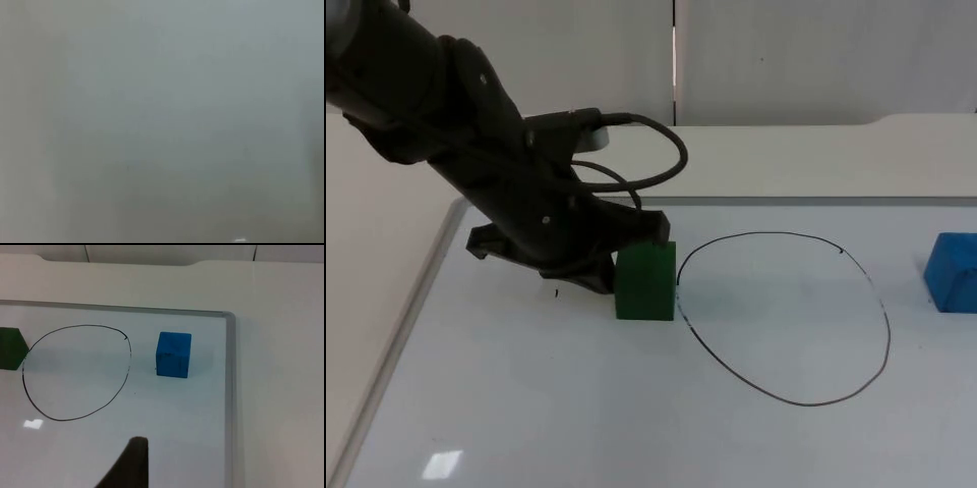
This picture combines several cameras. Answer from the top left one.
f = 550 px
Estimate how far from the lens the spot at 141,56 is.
It's 5.6 inches away.
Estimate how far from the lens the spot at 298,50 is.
It's 5.9 inches away.
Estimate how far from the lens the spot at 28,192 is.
It's 5.3 inches away.
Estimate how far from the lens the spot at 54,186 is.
It's 5.3 inches away.
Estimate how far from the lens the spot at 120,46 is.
It's 5.6 inches away.
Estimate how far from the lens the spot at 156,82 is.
It's 5.6 inches away.
